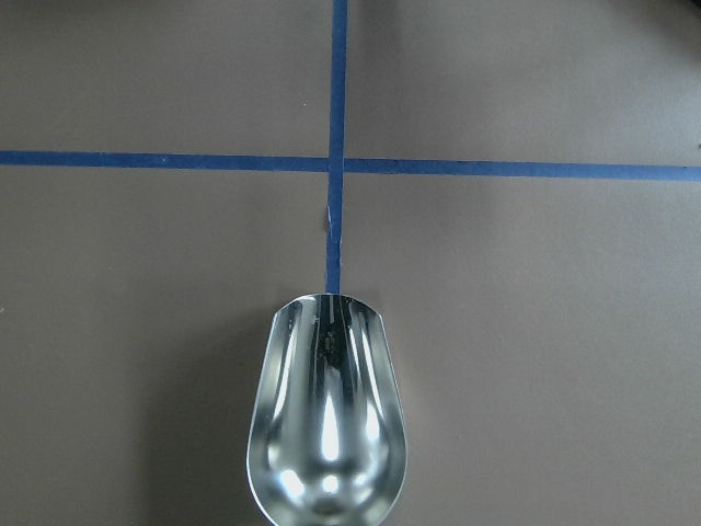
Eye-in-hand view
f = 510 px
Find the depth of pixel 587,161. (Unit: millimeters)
353 millimeters.
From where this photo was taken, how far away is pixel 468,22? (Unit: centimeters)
35.3 centimeters.
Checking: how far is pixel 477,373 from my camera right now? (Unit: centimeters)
34.8 centimeters.
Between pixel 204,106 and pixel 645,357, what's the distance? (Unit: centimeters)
35.1 centimeters.
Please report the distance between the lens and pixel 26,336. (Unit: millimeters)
343 millimeters.
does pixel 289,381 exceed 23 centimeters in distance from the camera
Yep.
